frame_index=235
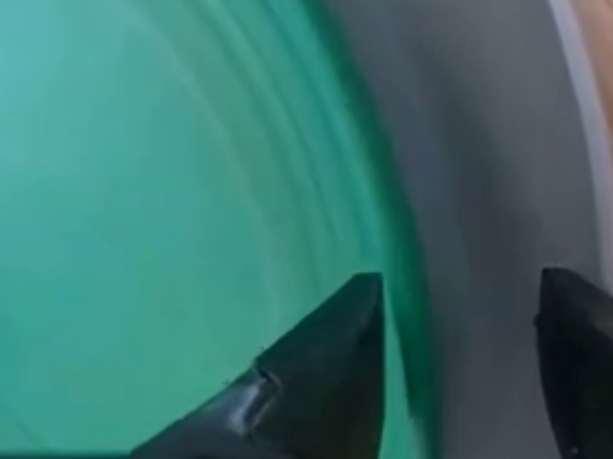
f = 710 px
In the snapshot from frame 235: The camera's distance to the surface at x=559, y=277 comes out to 0.101 m.
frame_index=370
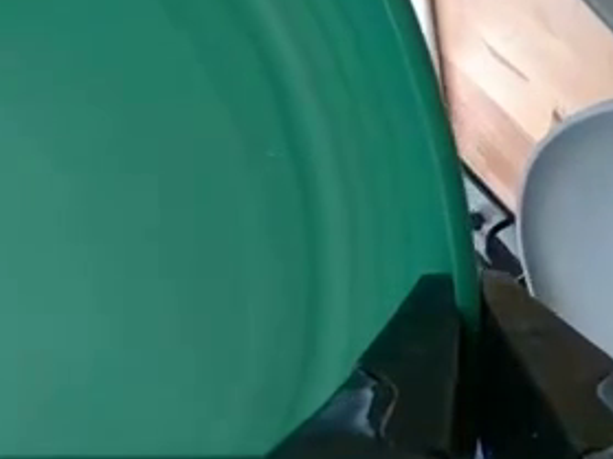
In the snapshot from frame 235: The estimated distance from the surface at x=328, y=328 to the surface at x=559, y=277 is 0.039 m.
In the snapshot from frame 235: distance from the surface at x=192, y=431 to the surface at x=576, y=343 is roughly 0.052 m
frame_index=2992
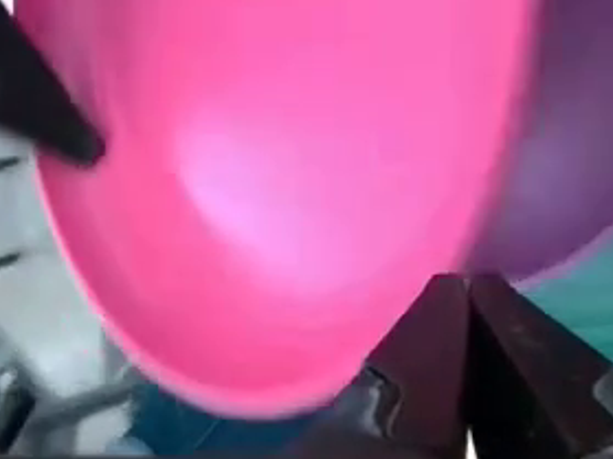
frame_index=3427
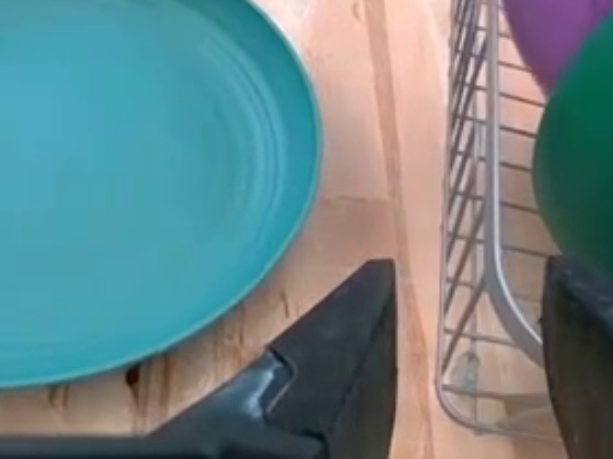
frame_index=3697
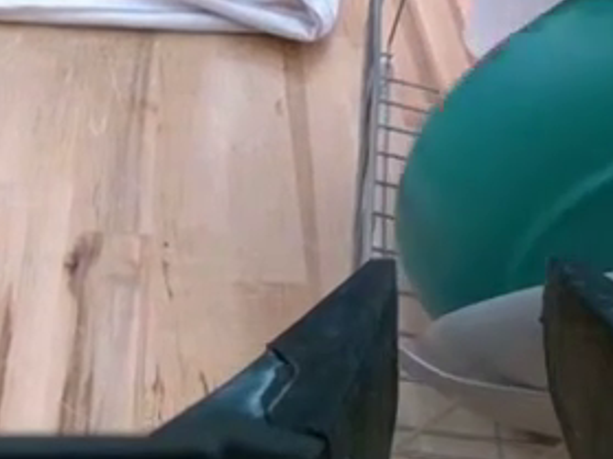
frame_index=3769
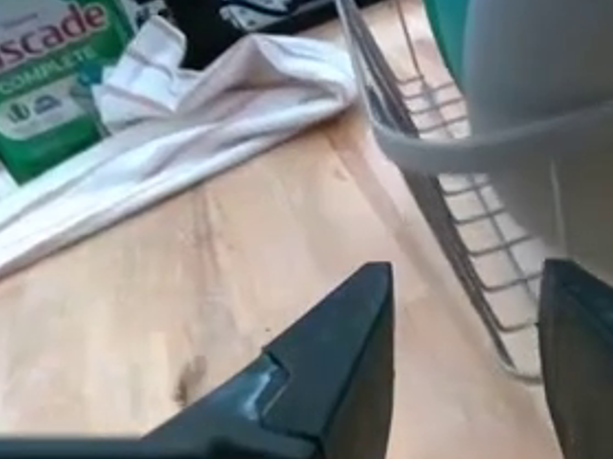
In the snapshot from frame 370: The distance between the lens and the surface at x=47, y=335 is 0.159 m.
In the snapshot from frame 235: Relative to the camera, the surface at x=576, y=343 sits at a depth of 0.090 m.
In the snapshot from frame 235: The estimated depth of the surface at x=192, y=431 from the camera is 0.062 m.
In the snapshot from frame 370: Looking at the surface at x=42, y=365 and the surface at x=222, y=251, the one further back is the surface at x=42, y=365.
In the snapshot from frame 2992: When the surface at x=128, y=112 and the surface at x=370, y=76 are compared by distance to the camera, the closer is the surface at x=370, y=76.
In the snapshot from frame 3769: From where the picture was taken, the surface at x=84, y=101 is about 0.638 m away.
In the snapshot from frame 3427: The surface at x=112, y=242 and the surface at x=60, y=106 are 0.081 m apart.
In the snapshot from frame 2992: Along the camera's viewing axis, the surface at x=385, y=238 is 0.157 m out.
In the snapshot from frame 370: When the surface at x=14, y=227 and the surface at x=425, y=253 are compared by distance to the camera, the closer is the surface at x=425, y=253.
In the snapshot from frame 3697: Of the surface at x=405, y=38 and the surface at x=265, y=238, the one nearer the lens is the surface at x=265, y=238.
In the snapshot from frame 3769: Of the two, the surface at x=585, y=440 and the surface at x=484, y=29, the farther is the surface at x=484, y=29.
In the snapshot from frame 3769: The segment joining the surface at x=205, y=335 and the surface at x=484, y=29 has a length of 0.269 m.
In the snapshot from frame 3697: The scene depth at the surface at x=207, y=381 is 0.378 m.
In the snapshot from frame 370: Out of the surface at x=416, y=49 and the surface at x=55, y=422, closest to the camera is the surface at x=416, y=49.
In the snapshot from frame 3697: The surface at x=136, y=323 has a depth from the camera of 0.391 m.
